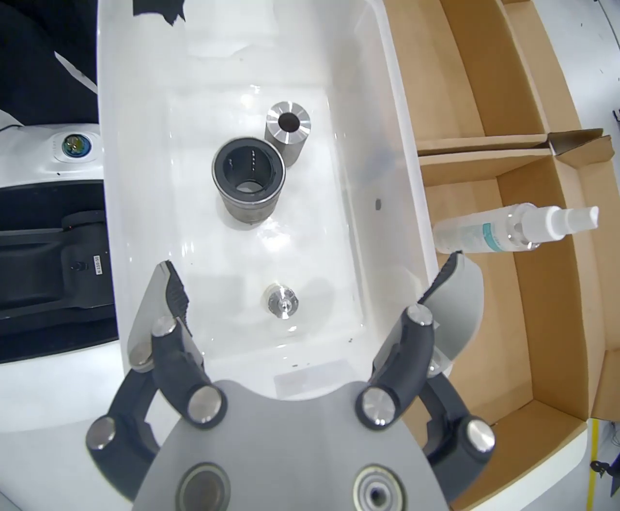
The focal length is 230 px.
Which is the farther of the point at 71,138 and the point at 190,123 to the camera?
the point at 71,138

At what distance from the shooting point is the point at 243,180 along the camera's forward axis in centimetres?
21.9

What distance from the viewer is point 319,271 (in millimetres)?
239

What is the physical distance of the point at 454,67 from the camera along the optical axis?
293mm

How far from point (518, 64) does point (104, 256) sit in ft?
2.510

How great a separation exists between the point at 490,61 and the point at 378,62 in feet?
0.732

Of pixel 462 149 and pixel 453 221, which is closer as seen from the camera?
pixel 462 149

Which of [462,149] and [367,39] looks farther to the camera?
[462,149]

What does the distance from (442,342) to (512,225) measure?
157 mm

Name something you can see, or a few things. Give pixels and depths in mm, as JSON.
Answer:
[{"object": "spray bottle", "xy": [488, 233], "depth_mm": 193}, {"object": "cardboard box", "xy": [547, 315], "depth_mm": 255}, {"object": "tub", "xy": [407, 159], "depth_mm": 158}]

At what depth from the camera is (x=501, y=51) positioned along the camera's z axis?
0.250 meters

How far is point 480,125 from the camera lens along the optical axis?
0.956 ft

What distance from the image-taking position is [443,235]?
0.798 ft

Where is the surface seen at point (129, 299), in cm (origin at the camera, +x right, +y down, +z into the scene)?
(-9.3, 3.0, 12.2)

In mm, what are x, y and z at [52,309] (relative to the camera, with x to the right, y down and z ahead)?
(-512, 138, 443)

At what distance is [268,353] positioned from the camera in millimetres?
220

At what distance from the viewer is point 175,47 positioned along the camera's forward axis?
182 mm

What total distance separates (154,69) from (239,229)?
0.162 m
